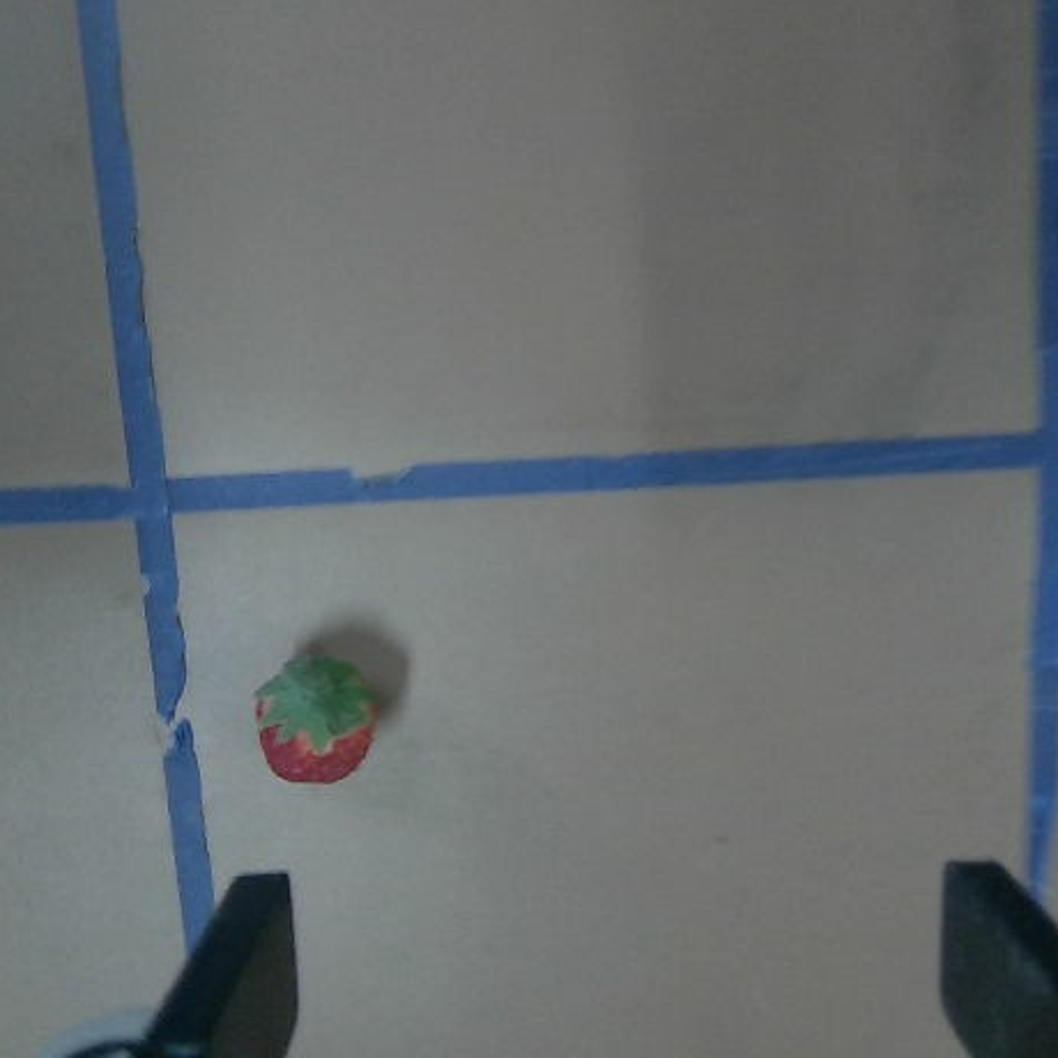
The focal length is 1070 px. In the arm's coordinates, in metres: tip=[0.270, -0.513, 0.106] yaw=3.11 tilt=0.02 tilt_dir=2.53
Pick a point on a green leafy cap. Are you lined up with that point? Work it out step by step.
Green leafy cap: at (320, 695)
Spot straight below the gripper: (571, 660)
Gap right in the image: about -0.065 m
Gap up in the image: about -0.001 m
Image right, in the arm's axes = (cos(yaw), sin(yaw)) = (cos(3.11), sin(3.11)) = (-1.000, 0.032)
Image up, in the arm's axes = (-sin(yaw), cos(yaw)) = (-0.032, -1.000)
Move = gap right * image right + gap up * image up = -0.065 * (-1.000, 0.032) + (-0.001) * (-0.032, -1.000) = (0.065, -0.001) m
Target = tip + move = (0.270, -0.513) + (0.065, -0.001) = (0.335, -0.514) m
Distance to move = sqrt(0.065^2 + (-0.001)^2) = 0.065 m
Lined up (within 0.02 m)? 0.065 >= 0.02, so no
